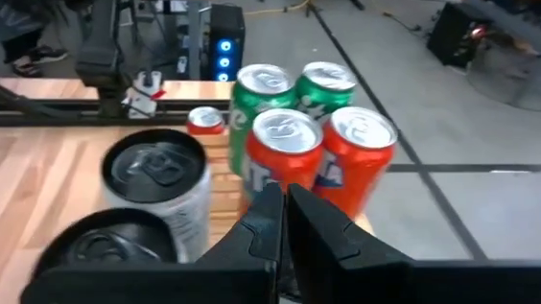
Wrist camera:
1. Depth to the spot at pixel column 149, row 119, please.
65.6 centimeters
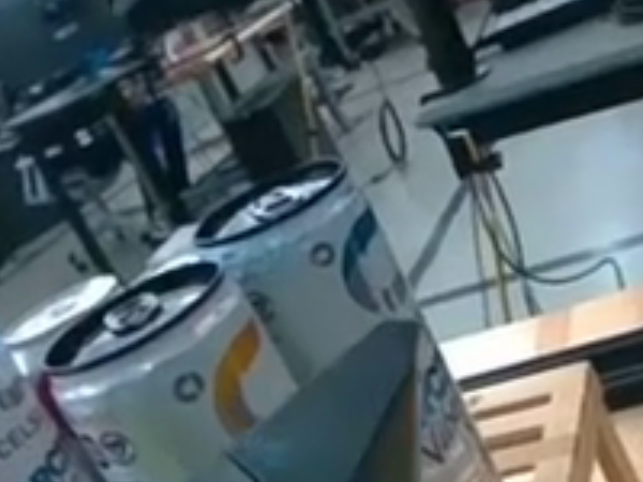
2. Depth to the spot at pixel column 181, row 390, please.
27.3 centimeters
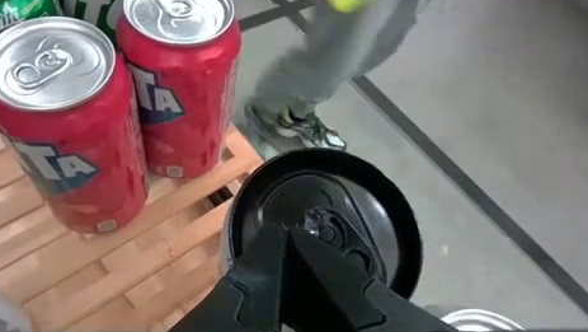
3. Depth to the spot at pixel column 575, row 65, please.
217.9 centimeters
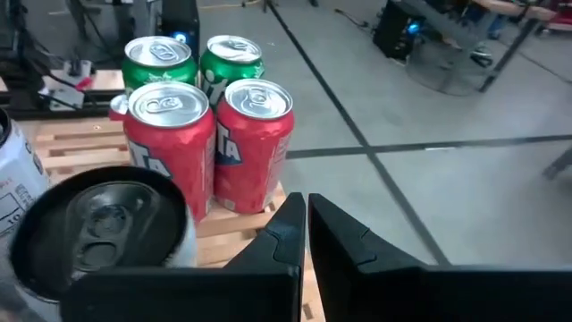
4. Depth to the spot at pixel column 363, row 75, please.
289.1 centimeters
